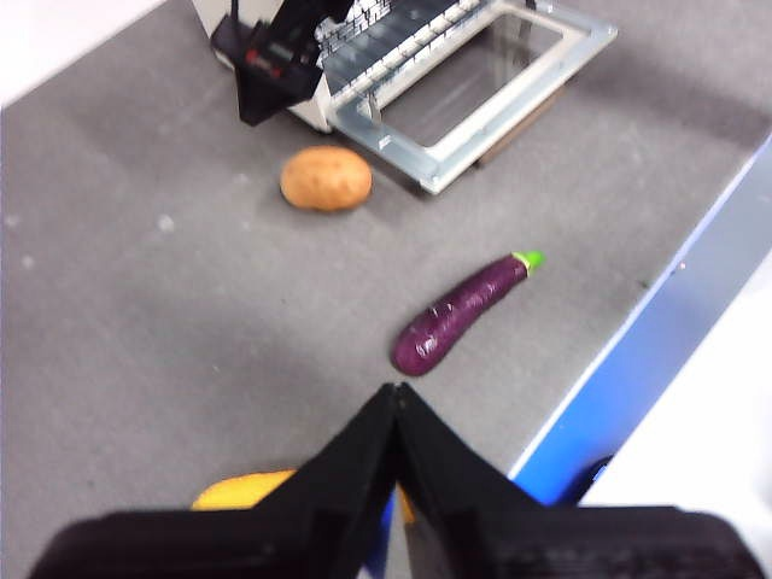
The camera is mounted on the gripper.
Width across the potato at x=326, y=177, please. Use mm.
~63mm
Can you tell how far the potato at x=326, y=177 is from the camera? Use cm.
~53cm
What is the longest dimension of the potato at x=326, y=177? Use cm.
~9cm
